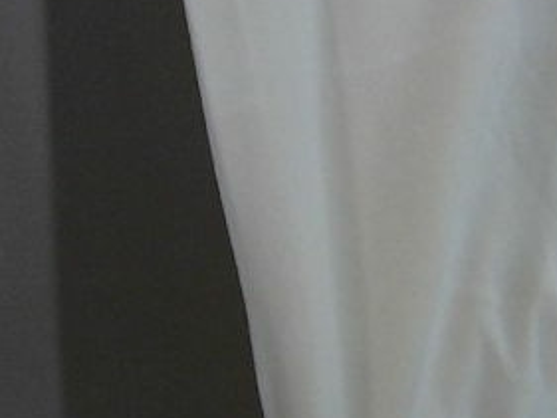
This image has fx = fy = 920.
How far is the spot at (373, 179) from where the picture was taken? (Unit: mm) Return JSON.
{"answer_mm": 220}

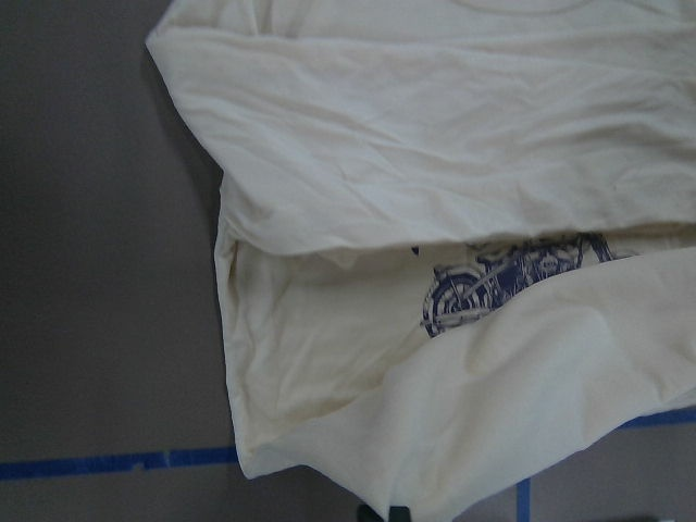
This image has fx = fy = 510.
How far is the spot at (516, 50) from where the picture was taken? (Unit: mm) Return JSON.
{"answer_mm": 329}

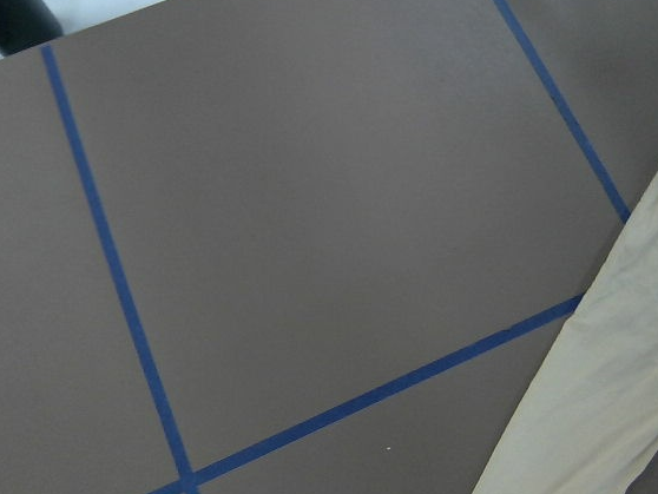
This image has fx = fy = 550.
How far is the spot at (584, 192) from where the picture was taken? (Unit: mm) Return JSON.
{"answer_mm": 460}

